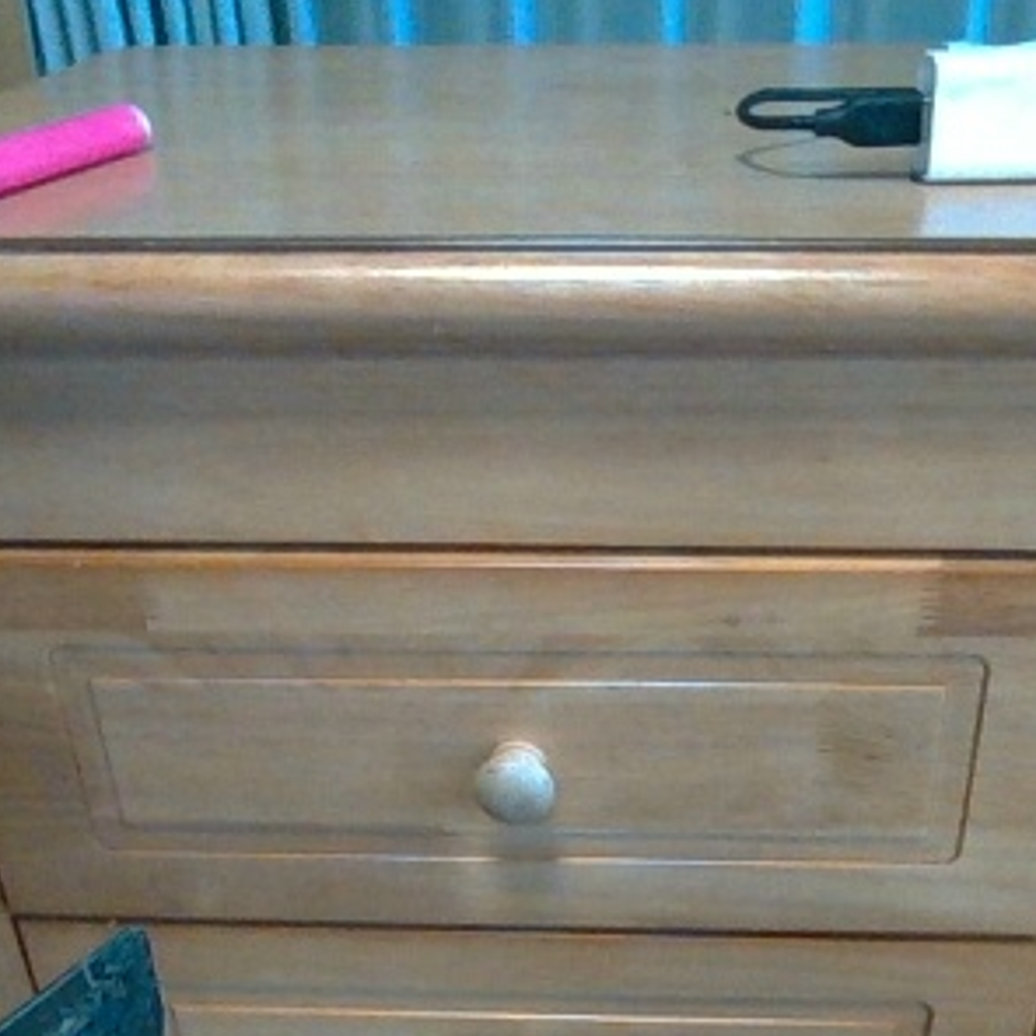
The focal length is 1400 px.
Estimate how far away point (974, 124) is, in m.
0.41
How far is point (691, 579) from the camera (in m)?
0.42
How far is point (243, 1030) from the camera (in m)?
0.53
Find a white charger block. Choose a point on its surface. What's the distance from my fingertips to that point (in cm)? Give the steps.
Where the fingertips would meet: pixel (703, 966), depth ≈ 10.0 cm
White charger block: pixel (1006, 110), depth ≈ 40.8 cm
Forward = object depth − fingertip depth = 40.8 − 10.0 = 30.8 cm
Right of the fingertips ≈ 11.3 cm
Down from the fingertips ≈ -18.3 cm
Straight-line distance = √(forward² + right² + down²) = √(30.8² + 11.3² + (-18.3)²) = 37.6 cm
